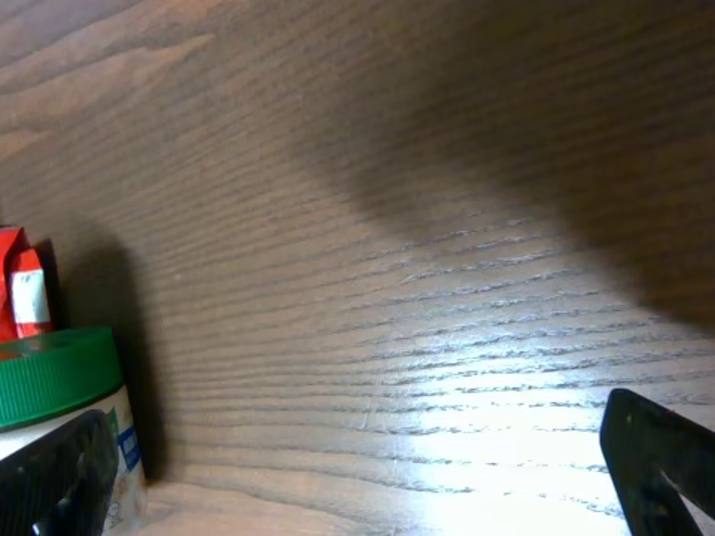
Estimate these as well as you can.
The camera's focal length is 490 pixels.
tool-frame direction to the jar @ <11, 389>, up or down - down
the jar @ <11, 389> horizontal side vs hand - left
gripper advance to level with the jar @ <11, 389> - 61 millimetres
